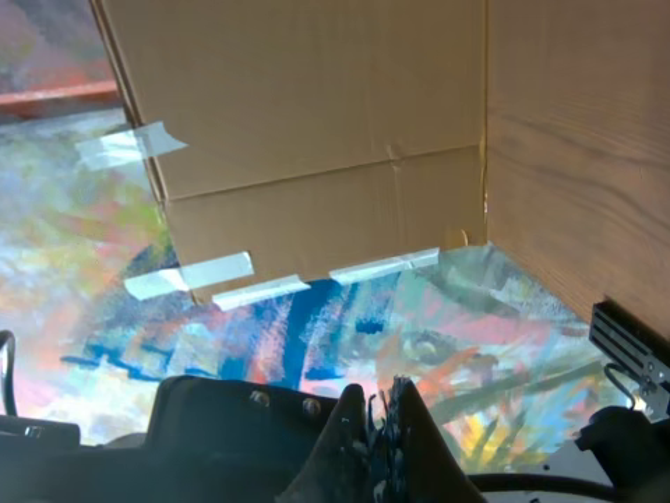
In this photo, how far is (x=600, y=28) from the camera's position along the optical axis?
1.616 feet

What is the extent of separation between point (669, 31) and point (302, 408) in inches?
19.39

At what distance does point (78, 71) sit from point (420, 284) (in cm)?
71.5

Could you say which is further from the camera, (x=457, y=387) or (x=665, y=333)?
(x=457, y=387)

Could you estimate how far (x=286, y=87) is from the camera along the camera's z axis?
75.1 centimetres

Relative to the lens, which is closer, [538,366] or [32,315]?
[32,315]

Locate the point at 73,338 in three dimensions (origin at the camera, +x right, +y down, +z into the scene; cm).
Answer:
(-49.2, 16.5, 88.8)

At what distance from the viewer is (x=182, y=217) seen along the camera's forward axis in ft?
2.689

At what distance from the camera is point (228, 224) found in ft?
2.747

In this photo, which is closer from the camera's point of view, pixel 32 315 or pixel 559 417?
pixel 32 315

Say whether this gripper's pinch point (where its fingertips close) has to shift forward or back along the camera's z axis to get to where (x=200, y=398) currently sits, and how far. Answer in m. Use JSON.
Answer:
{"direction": "forward", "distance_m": 0.059}

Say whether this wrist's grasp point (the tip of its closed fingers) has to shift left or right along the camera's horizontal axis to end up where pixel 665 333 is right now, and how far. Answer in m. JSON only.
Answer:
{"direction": "right", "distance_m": 0.372}

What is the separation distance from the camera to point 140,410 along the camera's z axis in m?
0.981

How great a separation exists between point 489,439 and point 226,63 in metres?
1.118

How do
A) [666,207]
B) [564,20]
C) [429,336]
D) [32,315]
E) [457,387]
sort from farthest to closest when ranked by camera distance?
[457,387]
[429,336]
[32,315]
[564,20]
[666,207]

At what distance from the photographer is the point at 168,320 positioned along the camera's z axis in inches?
35.67

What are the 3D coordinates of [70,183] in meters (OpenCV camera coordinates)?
(-0.434, -0.112, 0.774)

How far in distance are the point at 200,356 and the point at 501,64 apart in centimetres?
79.2

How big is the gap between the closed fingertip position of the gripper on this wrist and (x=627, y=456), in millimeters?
420

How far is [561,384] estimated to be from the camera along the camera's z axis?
1184mm

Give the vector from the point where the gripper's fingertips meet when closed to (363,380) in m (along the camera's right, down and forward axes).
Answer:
(0.062, 0.265, 0.956)

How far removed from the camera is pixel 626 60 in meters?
0.465

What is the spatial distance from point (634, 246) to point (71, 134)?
0.826 metres

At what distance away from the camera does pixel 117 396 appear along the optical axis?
3.143 ft

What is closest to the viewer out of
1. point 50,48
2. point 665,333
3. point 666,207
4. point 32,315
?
point 666,207

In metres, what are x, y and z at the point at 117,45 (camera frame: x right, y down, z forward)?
(-0.322, -0.308, 0.694)

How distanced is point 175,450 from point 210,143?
27.09 inches
